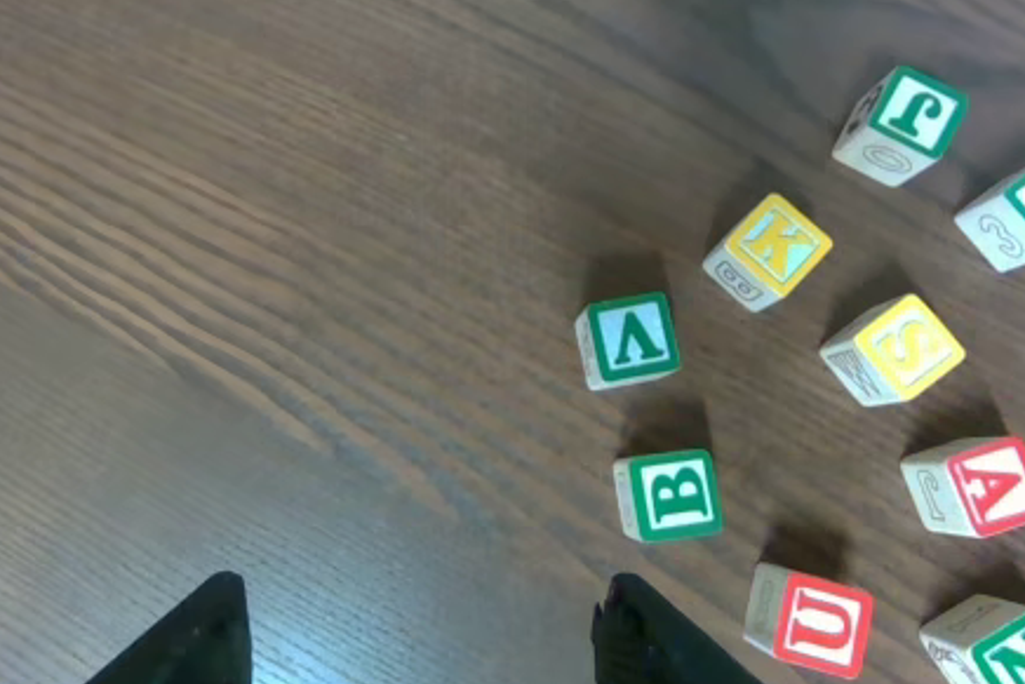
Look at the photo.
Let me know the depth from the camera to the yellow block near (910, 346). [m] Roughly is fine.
Roughly 0.28 m
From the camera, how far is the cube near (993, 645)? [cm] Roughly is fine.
Roughly 26 cm
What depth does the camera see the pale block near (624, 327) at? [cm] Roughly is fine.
Roughly 28 cm
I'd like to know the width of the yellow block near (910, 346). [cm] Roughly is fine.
Roughly 3 cm
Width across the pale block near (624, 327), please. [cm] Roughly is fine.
Roughly 3 cm
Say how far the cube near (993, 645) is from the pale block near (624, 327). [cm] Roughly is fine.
Roughly 17 cm
